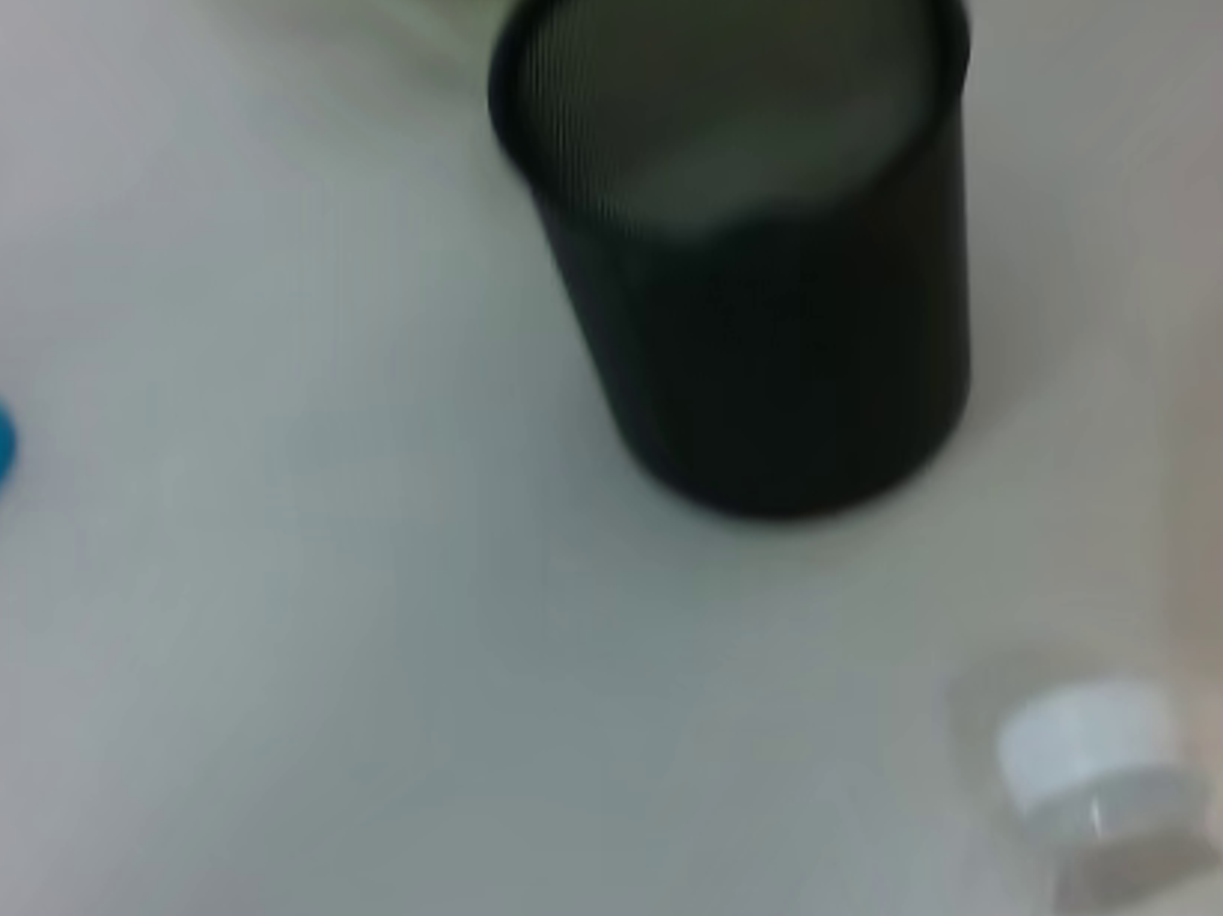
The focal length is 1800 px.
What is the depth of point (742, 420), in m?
0.34
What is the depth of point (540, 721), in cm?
36.0
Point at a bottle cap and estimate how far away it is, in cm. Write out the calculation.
Position in the image: (1084, 733)
Opposite edges: (1000, 765), (1175, 708)
Apparent size = √((1175 − 1000)² + (765 − 708)²) = 184 px
Real size ≈ 3.3 cm
Distance from the camera = focal length × real size / apparent size = 1800 × 3.3 / 184 = 32.3 cm
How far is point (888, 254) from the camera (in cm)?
30.5
